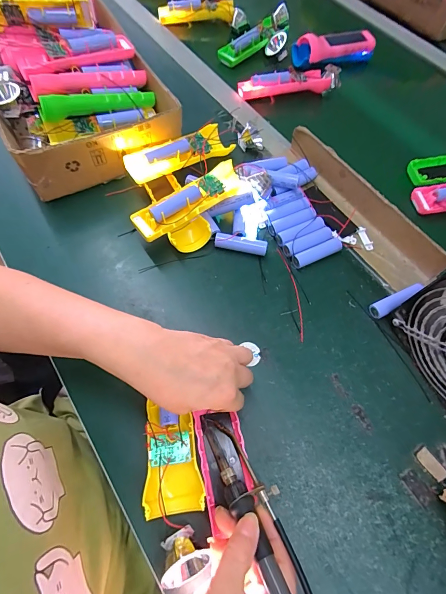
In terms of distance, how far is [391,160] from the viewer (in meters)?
0.745

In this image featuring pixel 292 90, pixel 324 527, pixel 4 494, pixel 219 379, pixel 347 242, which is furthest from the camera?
pixel 292 90

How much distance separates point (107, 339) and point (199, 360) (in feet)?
0.230

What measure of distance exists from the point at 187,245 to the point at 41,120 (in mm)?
279

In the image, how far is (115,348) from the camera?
22.9 cm

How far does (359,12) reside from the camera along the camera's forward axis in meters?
0.762

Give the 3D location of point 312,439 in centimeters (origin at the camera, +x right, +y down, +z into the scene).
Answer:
(8.9, 14.2, 31.8)

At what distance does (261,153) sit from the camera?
488mm

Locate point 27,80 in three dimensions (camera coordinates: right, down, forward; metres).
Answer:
(-0.258, -0.287, 0.422)

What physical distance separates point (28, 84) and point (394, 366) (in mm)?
584

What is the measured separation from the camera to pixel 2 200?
43.2 cm

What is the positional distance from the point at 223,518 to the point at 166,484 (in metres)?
0.065

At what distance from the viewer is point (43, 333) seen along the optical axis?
0.797 ft

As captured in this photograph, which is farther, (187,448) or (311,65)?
(311,65)

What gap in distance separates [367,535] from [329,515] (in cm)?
3.5

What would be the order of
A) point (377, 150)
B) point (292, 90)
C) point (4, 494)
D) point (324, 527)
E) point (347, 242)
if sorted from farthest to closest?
point (377, 150) > point (292, 90) > point (347, 242) > point (324, 527) > point (4, 494)

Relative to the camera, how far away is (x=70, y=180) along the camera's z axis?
0.417 meters

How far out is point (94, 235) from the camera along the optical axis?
0.416 m

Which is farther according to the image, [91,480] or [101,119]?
[101,119]

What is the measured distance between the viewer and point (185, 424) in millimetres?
297

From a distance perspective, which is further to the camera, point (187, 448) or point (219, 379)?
point (187, 448)

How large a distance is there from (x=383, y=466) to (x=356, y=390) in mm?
73

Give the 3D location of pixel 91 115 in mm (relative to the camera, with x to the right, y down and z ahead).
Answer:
(-185, -256, 448)
